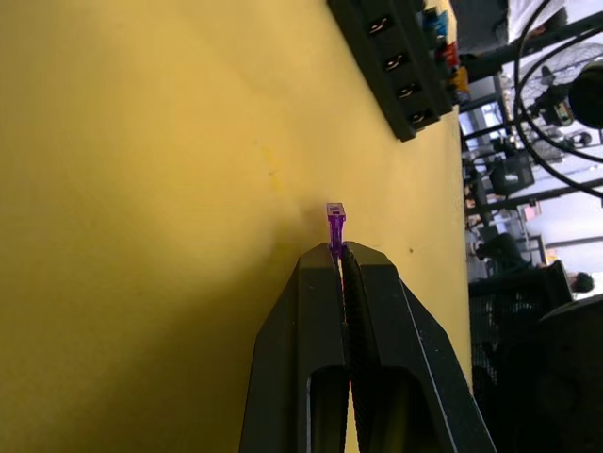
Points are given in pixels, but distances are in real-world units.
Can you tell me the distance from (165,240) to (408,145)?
0.164 m

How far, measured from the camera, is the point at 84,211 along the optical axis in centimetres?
5.5

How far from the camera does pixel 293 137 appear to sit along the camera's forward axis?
10.5cm

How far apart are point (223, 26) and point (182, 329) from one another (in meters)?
0.072

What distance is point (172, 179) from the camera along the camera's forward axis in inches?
2.71

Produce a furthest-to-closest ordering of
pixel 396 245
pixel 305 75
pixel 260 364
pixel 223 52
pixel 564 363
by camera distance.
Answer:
pixel 564 363 > pixel 396 245 > pixel 305 75 > pixel 223 52 > pixel 260 364

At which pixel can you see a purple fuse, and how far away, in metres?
[335,221], 0.098 metres

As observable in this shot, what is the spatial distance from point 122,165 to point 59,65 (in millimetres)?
17

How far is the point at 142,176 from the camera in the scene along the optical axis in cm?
6.4

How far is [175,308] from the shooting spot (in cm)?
6.4

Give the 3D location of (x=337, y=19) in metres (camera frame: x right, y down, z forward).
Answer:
(0.015, -0.083, 0.150)

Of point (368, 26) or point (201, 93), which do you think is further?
point (368, 26)

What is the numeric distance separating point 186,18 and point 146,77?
22mm

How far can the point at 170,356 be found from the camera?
2.42 inches

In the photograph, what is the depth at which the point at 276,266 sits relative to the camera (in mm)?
86

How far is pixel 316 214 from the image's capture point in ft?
0.345

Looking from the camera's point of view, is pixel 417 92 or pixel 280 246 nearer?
pixel 280 246

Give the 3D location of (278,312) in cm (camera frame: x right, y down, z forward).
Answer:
(-0.4, 1.7, 7.1)
